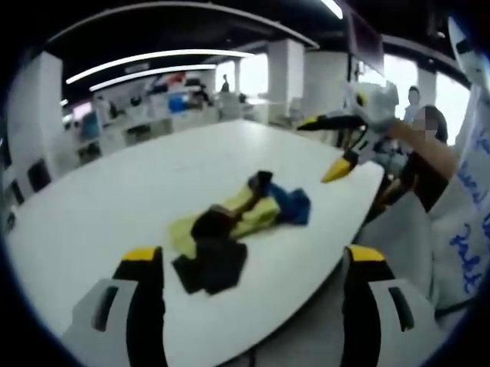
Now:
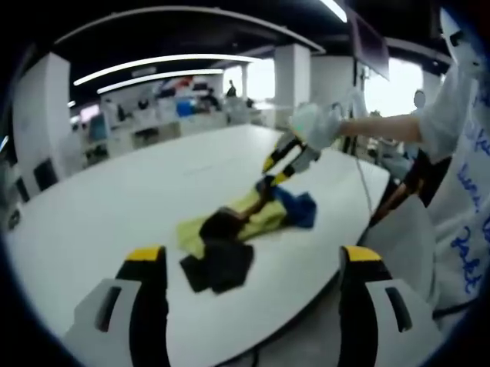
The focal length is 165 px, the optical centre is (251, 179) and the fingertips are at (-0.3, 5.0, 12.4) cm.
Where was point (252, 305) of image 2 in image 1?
[247, 306]
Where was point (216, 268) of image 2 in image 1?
[209, 268]
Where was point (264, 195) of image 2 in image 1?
[257, 191]
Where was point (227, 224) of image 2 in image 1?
[219, 223]
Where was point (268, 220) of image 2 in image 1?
[261, 218]
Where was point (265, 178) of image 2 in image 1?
[258, 174]
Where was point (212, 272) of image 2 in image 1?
[205, 273]
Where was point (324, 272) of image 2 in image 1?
[320, 271]
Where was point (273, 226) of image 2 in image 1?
[267, 224]
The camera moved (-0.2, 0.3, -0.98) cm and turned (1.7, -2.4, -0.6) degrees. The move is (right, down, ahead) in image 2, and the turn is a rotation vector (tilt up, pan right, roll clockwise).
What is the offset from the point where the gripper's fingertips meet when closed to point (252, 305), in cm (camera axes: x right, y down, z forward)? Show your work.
Match in image 1: (247, 306)
Lens distortion: too large to triangulate
Estimated depth ≈ 20.5 cm
Right of the camera ≈ 0.1 cm
Down from the camera ≈ 20.2 cm
Offset = (right, down, depth) - fingertips = (0.1, 20.2, 20.5) - (-0.3, 5.0, 12.4) = (0.4, 15.2, 8.1) cm
Between the fingers? no
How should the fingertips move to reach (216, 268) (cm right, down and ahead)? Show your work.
Match in image 1: (209, 268)
Lens distortion: too large to triangulate
Estimated depth ≈ 25.2 cm
Right of the camera ≈ -6.1 cm
Down from the camera ≈ 15.6 cm
Offset = (right, down, depth) - fingertips = (-6.1, 15.6, 25.2) - (-0.3, 5.0, 12.4) = (-5.8, 10.6, 12.8) cm
Between the fingers? no
